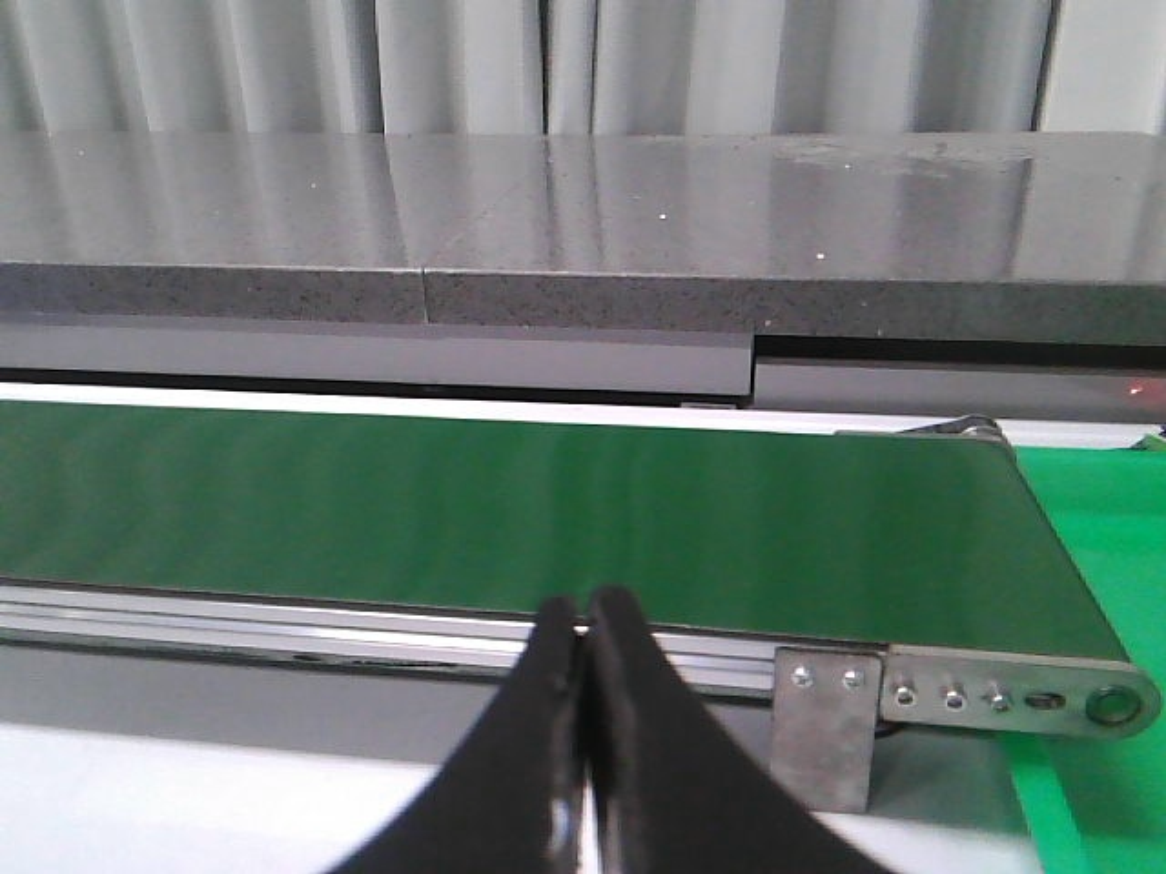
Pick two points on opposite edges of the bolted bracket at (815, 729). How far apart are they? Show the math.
Physical size ≈ 3.3 cm
Edges: (771, 726), (873, 735)
Size in the image = √((873 − 771)² + (735 − 726)²) = 102 px
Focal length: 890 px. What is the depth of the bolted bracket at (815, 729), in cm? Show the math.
Depth = focal length × physical size ÷ size in the image = 890 × 3.3 ÷ 102 = 28.8 cm
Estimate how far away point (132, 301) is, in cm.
64.2
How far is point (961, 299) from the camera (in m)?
0.554
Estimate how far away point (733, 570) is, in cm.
33.0
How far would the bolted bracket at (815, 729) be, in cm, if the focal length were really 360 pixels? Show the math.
Depth = focal length × physical size ÷ size in the image = 360 × 3.3 ÷ 102 = 11.6 cm
